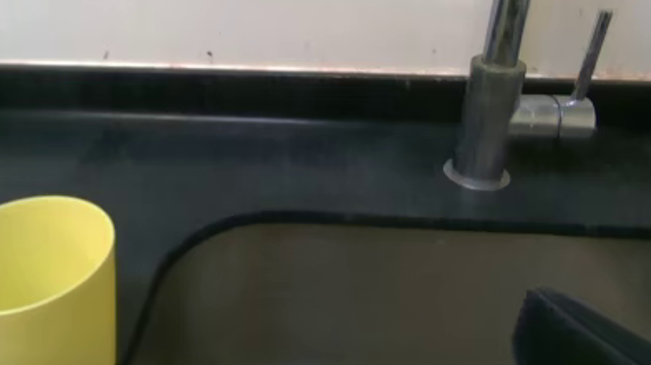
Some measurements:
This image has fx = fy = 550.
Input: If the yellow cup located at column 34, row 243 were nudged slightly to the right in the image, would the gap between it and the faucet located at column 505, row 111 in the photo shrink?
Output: yes
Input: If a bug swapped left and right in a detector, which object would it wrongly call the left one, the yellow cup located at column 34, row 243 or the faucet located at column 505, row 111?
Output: the faucet
